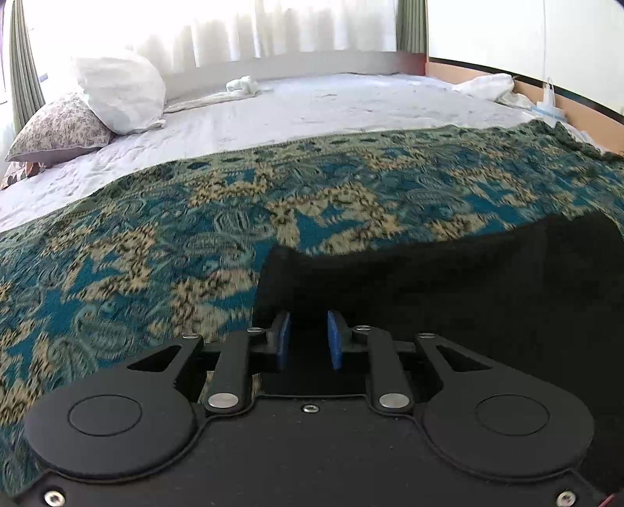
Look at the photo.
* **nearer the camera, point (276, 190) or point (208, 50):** Point (276, 190)
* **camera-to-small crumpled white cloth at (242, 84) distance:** 96.2 centimetres
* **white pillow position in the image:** (121, 94)
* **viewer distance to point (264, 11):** 110.7 centimetres
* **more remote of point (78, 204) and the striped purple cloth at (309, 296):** Not found
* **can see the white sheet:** Yes
